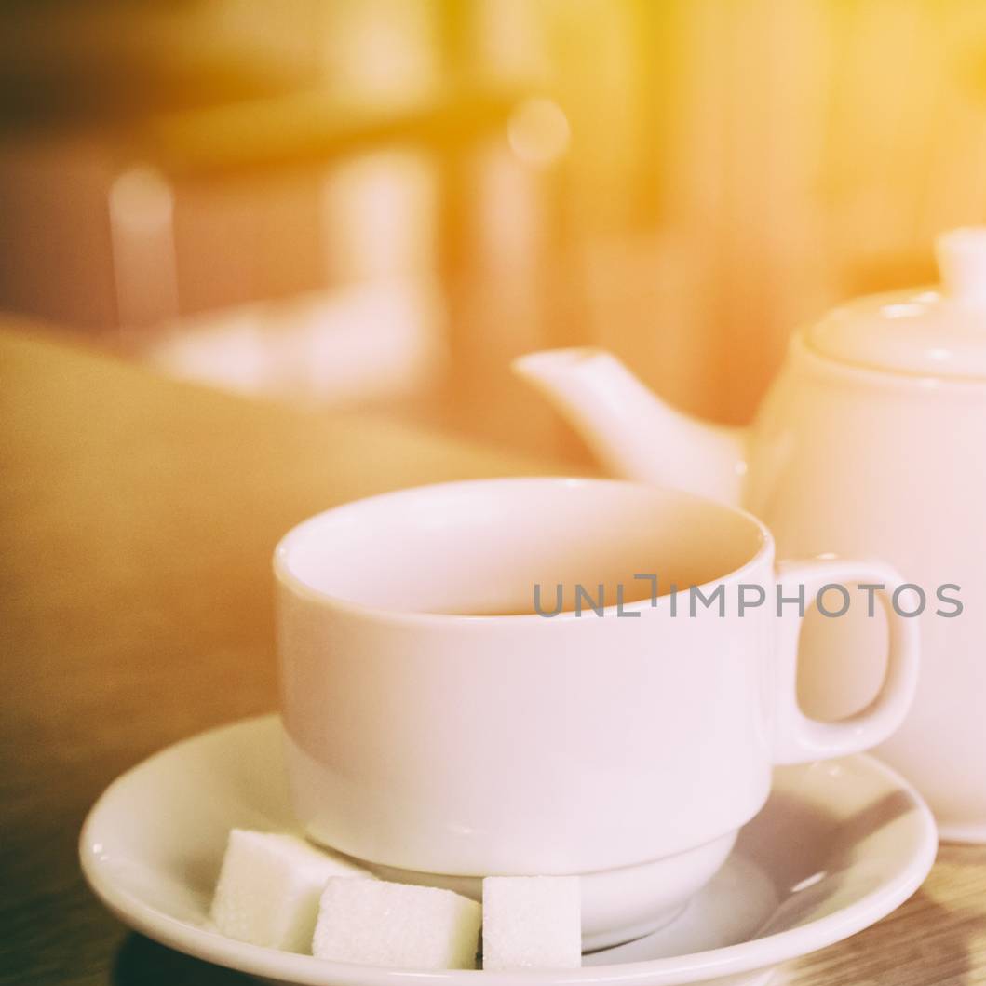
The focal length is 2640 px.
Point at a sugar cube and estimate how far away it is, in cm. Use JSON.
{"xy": [397, 925], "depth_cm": 43.6}
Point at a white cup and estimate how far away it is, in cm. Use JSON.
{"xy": [547, 689], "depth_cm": 43.6}
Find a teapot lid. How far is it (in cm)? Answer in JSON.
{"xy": [982, 319], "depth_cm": 52.8}
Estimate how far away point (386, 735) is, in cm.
44.2
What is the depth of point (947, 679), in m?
0.517
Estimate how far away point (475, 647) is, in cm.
43.3
